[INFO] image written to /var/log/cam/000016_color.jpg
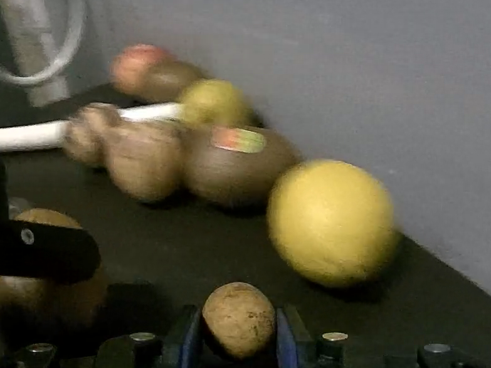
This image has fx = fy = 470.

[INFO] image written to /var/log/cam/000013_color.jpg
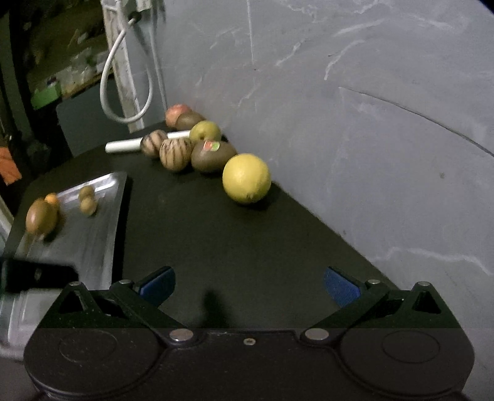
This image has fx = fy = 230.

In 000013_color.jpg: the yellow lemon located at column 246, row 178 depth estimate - 24.8 cm
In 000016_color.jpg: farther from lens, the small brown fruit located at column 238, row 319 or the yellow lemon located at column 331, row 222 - the yellow lemon
